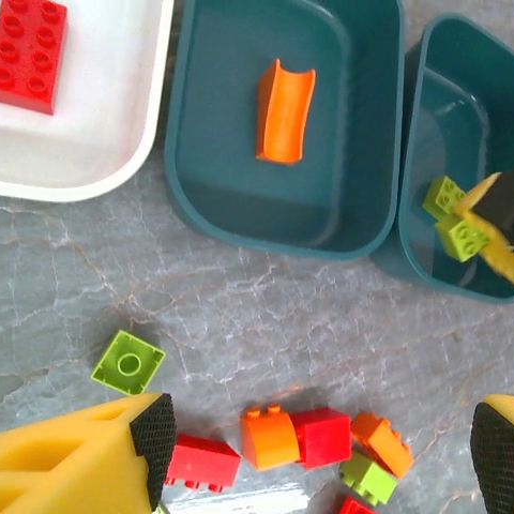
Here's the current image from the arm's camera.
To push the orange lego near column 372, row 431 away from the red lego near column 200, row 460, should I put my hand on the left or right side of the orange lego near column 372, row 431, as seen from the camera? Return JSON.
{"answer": "left"}

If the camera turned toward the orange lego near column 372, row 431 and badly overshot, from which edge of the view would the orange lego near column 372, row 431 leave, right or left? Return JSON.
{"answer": "left"}

